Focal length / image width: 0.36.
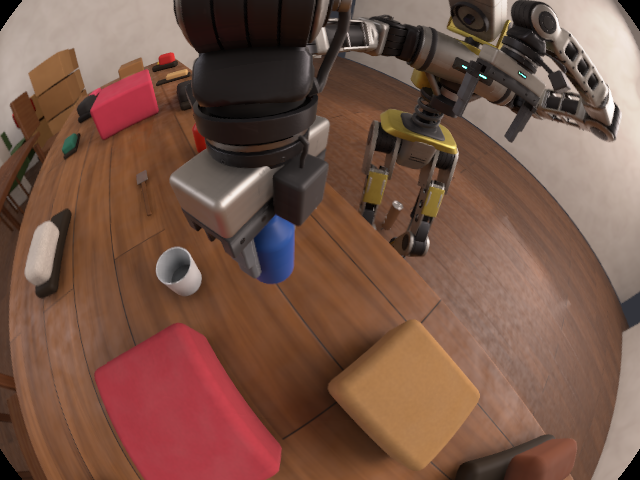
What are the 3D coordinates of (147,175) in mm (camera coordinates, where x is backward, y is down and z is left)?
(-488, -176, 470)

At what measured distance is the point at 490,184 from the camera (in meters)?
2.144

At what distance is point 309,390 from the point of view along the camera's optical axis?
0.950ft

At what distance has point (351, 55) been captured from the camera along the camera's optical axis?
4486 millimetres

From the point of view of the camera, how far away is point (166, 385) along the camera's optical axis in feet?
0.602

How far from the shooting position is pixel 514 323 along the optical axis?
1.213 metres

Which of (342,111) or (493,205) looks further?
(342,111)

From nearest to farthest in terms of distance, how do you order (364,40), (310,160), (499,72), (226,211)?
(226,211), (310,160), (499,72), (364,40)

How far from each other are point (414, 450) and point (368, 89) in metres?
4.122

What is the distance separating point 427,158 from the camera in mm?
702

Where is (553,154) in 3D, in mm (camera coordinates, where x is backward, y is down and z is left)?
(-2228, -1431, -3909)

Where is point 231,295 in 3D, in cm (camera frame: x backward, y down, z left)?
(-35.7, 9.2, 14.7)

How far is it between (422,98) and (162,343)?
0.854 metres

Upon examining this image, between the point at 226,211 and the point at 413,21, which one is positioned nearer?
the point at 226,211

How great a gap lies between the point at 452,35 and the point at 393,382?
5.074 meters

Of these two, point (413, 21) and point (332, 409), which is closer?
point (332, 409)

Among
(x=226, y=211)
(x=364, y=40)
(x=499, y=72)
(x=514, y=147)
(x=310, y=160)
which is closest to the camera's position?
(x=226, y=211)

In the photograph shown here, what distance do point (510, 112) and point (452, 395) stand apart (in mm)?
4571

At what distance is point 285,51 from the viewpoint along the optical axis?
0.249 feet

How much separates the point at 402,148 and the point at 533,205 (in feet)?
9.791

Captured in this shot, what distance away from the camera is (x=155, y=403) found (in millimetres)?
167

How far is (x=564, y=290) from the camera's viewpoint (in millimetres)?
1438

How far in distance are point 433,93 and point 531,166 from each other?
4165mm
